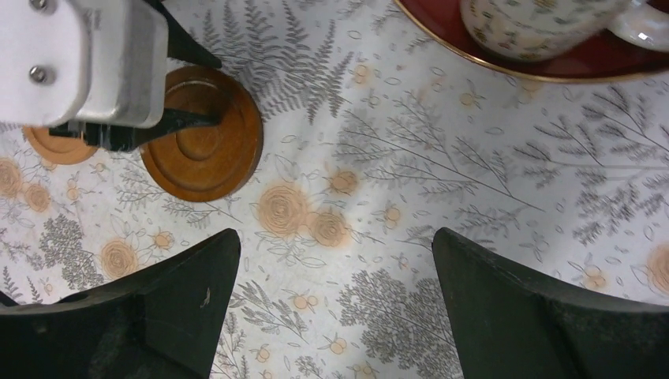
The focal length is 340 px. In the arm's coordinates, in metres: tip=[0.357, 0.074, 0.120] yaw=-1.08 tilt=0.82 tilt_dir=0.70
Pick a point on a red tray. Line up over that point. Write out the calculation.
Red tray: pixel (605, 59)
Spot straight below the gripper: (369, 205)
Gap right in the picture ≈ 0.150 m
Gap up in the picture ≈ 0.096 m
Picture right, in the arm's axes = (cos(yaw), sin(yaw)) = (cos(-1.08), sin(-1.08)) = (0.471, -0.882)
Picture up, in the arm's axes = (-sin(yaw), cos(yaw)) = (0.882, 0.471)
Move = gap right × picture right + gap up × picture up = 0.150 × (0.471, -0.882) + 0.096 × (0.882, 0.471) = (0.155, -0.087) m
Target = tip + move = (0.357, 0.074) + (0.155, -0.087) = (0.512, -0.013) m
Distance to move = √(0.155² + (-0.087)²) = 0.178 m
Already lined up (within 0.02 m)? 0.178 ≥ 0.02, so no
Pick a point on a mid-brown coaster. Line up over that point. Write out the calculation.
Mid-brown coaster: pixel (200, 161)
Spot straight below the gripper: (369, 205)
Gap right in the picture ≈ -0.136 m
Gap up in the picture ≈ 0.033 m
Picture right, in the arm's axes = (cos(yaw), sin(yaw)) = (cos(-1.08), sin(-1.08)) = (0.471, -0.882)
Picture up, in the arm's axes = (-sin(yaw), cos(yaw)) = (0.882, 0.471)
Move = gap right × picture right + gap up × picture up = -0.136 × (0.471, -0.882) + 0.033 × (0.882, 0.471) = (-0.035, 0.135) m
Target = tip + move = (0.357, 0.074) + (-0.035, 0.135) = (0.322, 0.209) m
Distance to move = √((-0.035)² + 0.135²) = 0.139 m
Already lined up (within 0.02 m)? 0.139 ≥ 0.02, so no
